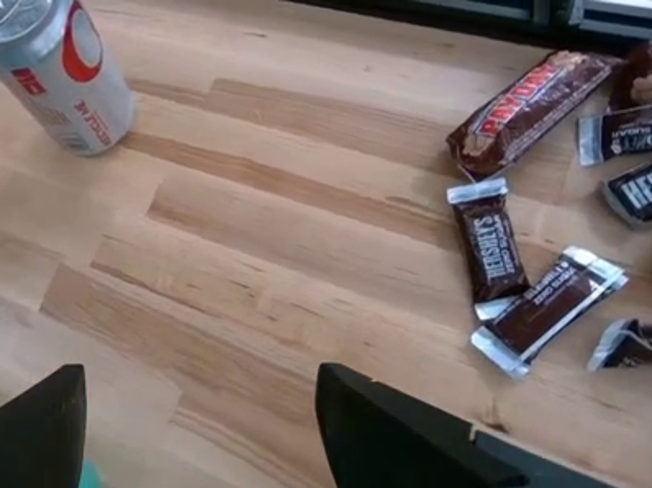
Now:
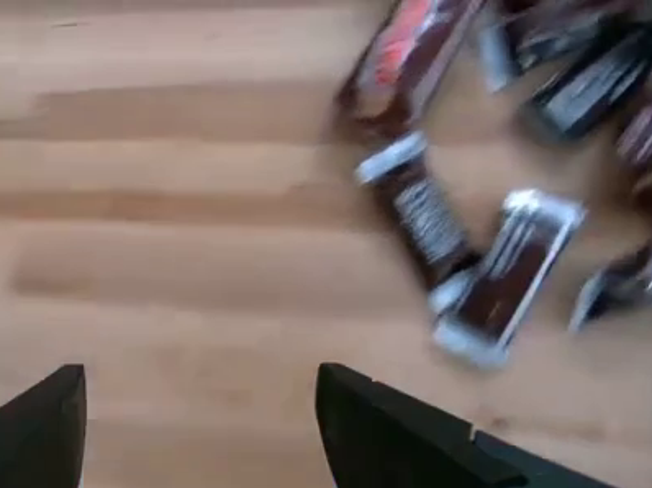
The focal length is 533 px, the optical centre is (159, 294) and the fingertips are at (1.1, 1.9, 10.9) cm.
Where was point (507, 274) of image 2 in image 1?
[542, 307]
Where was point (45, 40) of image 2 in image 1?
[235, 41]
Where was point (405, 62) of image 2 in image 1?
[510, 120]
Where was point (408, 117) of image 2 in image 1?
[499, 159]
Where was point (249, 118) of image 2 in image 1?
[373, 136]
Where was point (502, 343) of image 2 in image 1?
[521, 359]
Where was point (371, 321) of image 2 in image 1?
[420, 313]
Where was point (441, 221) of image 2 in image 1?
[501, 252]
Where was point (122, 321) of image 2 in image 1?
[219, 257]
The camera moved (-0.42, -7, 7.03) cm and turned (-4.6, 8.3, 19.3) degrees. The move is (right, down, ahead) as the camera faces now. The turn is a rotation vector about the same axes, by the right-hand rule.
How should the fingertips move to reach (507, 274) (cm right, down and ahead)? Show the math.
Same point in image 1: (542, 307)
Lens distortion: small
Corrected for the turn = (542, 307) rotated by (4.6, -8.3, -19.3) degrees = (417, 160)
Shift in y = 160 - 274 = -114 px
Pixels from centre = 160 - 294 = -134 px
Depth = (focal length * move down - pixels from centre * move ahead) / shift = (533 * (-7) - (-134) * 7.03) / (-114) = (-3731 - (-942.02)) / (-114) = -2788.98 / (-114) = 24.5 cm
Right of the camera ≈ 16.2 cm
Down from the camera ≈ -0.9 cm
Offset = (right, down, depth) - fingertips = (16.2, -0.9, 24.5) - (1.1, 1.9, 10.9) = (15.1, -2.8, 13.6) cm
Is that point where the fingertips would close? no
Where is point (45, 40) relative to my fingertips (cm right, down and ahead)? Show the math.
Same point in image 1: (235, 41)
Lens distortion: small
Corrected for the turn = (235, 41) rotated by (4.6, -8.3, -19.3) degrees = (61, -12)
Shift in y = -12 - 40 = -52 px
Pixels from centre = -12 - 294 = -306 px
Depth = (focal length * move down - pixels from centre * move ahead) / shift = (533 * (-7) - (-306) * 7.03) / (-52) = (-3731 - (-2151.18)) / (-52) = -1579.82 / (-52) = 30.4 cm
Right of the camera = (x - centre x) * depth / focal length = (45 - 159) * 30.4 / 533 = -6.5 cm
Down from the camera = (y - centre y) * depth / focal length = (40 - 294) * 30.4 / 533 = -14.5 cm
Offset = (right, down, depth) - fingertips = (-6.5, -14.5, 30.4) - (1.1, 1.9, 10.9) = (-7.6, -16.4, 19.5) cm
Is that point where the fingertips would close? no
